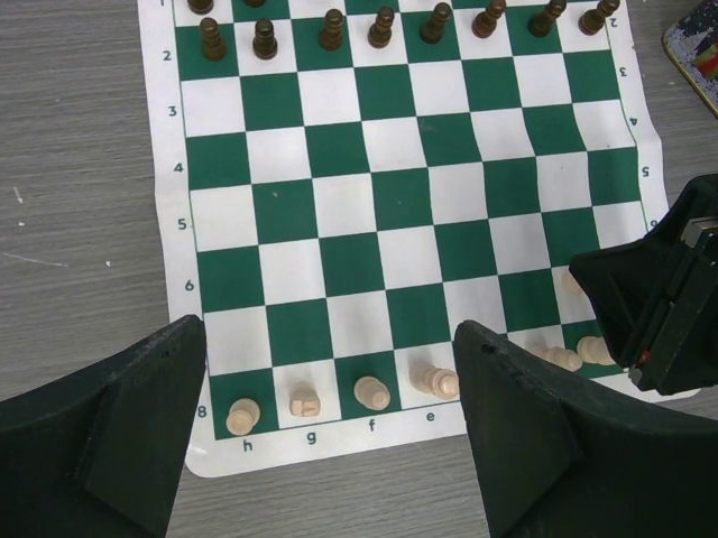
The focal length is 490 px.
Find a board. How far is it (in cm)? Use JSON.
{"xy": [390, 182], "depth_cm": 30.8}
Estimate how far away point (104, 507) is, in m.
0.084
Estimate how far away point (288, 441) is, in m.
0.284
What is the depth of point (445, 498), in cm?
29.1
